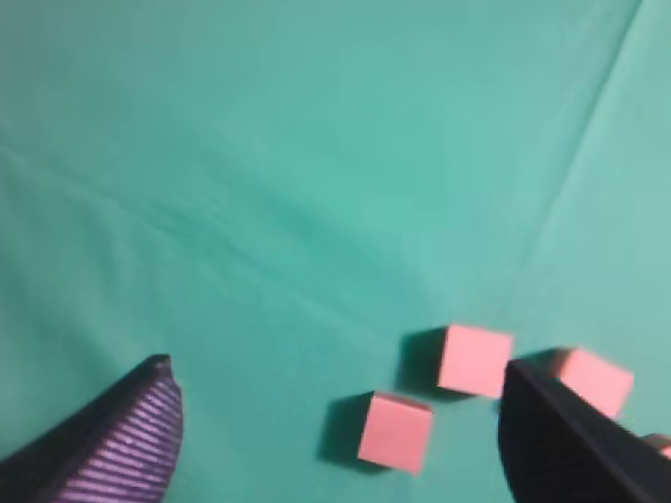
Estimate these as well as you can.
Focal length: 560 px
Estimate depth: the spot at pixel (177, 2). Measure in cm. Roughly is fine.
I'd estimate 33 cm.
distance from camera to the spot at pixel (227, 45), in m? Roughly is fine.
The depth is 0.32 m.
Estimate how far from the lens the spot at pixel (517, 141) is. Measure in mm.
About 291 mm.
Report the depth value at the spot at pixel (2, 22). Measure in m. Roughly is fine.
I'd say 0.34 m.
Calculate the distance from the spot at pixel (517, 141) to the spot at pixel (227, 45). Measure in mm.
roughly 171 mm
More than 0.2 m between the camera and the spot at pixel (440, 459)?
yes
